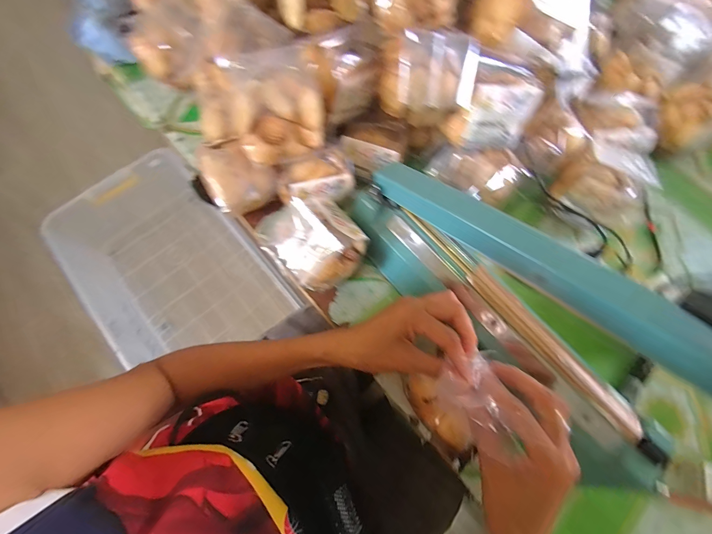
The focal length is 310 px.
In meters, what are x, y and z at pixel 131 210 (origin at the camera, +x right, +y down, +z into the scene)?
(-0.750, -0.189, 1.052)

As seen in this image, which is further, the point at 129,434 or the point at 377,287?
the point at 377,287

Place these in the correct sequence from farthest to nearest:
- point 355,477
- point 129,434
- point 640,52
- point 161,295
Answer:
1. point 161,295
2. point 640,52
3. point 355,477
4. point 129,434

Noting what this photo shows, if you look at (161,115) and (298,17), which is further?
(161,115)

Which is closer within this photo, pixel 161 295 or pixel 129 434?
pixel 129 434

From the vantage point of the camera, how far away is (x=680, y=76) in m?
0.45

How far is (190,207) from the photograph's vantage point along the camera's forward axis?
3.762 ft

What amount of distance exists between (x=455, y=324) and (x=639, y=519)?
309mm

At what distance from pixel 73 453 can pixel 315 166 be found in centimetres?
32.4

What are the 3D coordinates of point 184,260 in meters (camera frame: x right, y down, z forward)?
(-0.583, -0.023, 1.070)

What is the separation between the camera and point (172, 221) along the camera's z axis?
1111 millimetres

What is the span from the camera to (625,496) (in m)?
0.33

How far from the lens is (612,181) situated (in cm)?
38.9

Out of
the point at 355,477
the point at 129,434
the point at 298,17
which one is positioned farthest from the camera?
the point at 355,477

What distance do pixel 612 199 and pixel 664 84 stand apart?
0.812 ft

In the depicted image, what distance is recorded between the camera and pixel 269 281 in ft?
3.38

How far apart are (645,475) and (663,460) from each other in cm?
2.2

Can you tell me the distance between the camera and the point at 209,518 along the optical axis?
0.21m

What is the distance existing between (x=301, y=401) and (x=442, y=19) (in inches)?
18.60

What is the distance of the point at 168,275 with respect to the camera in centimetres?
105.2

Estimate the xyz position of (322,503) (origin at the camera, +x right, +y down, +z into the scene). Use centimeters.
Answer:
(-4.1, 28.7, 38.1)

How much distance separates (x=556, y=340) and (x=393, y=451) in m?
0.25

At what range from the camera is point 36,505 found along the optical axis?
0.16 meters
